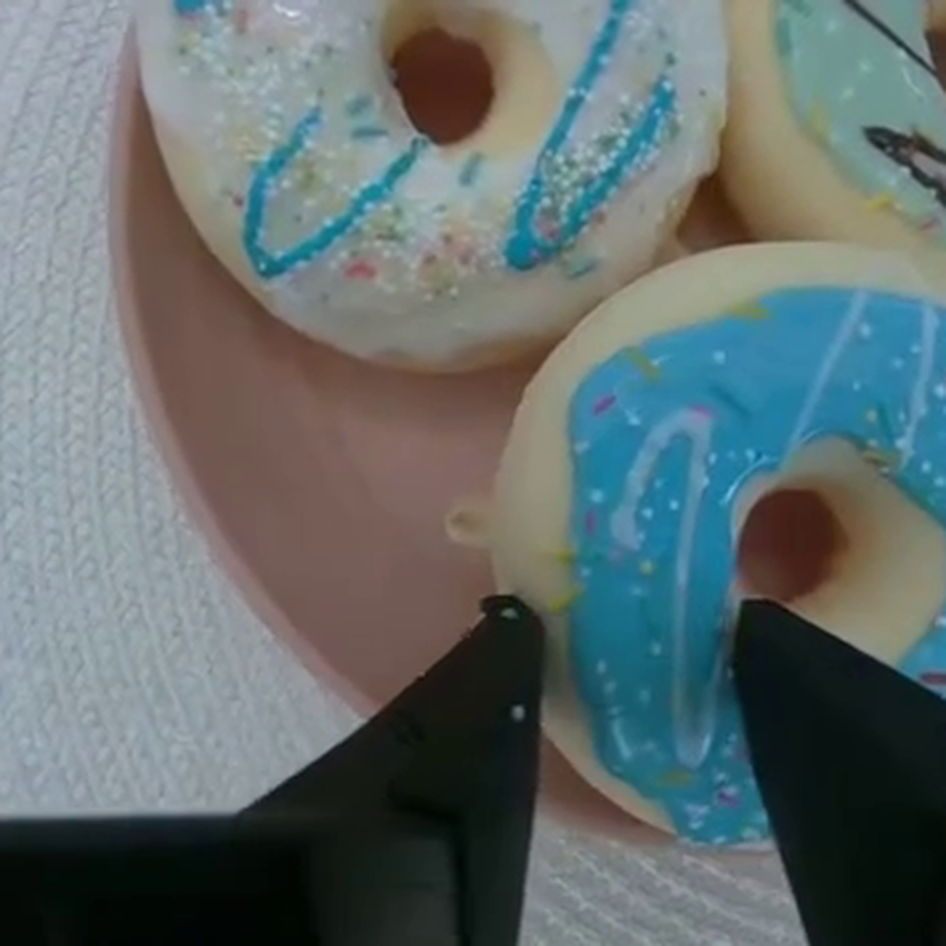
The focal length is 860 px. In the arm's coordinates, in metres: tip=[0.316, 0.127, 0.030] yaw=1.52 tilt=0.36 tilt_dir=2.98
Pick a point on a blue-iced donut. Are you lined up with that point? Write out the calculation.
Blue-iced donut: pixel (809, 519)
Going straight down, the gripper lands at: (639, 625)
Gap right in the picture ≈ 0.028 m
Gap up in the picture ≈ 0.012 m
Picture right, in the arm's axes = (cos(yaw), sin(yaw)) = (cos(1.52), sin(1.52)) = (0.051, 0.999)
Picture up, in the arm's axes = (-sin(yaw), cos(yaw)) = (-0.999, 0.051)
Move = gap right × picture right + gap up × picture up = 0.028 × (0.051, 0.999) + 0.012 × (-0.999, 0.051) = (-0.011, 0.029) m
New position = tip + move = (0.316, 0.127) + (-0.011, 0.029) = (0.305, 0.156) m
Distance to move = √((-0.011)² + 0.029²) = 0.031 m
Lined up (within 0.02 m)? 0.031 ≥ 0.02, so no
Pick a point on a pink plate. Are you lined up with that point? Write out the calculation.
Pink plate: pixel (304, 479)
Going straight down, the gripper lands at: (639, 625)
Gap right in the picture ≈ -0.047 m
Gap up in the picture ≈ 0.019 m
Picture right, in the arm's axes = (cos(yaw), sin(yaw)) = (cos(1.52), sin(1.52)) = (0.051, 0.999)
Picture up, in the arm's axes = (-sin(yaw), cos(yaw)) = (-0.999, 0.051)
Move = gap right × picture right + gap up × picture up = -0.047 × (0.051, 0.999) + 0.019 × (-0.999, 0.051) = (-0.021, -0.046) m
New position = tip + move = (0.316, 0.127) + (-0.021, -0.046) = (0.295, 0.081) m
Distance to move = √((-0.021)² + (-0.046)²) = 0.051 m
Lined up (within 0.02 m)? 0.051 ≥ 0.02, so no
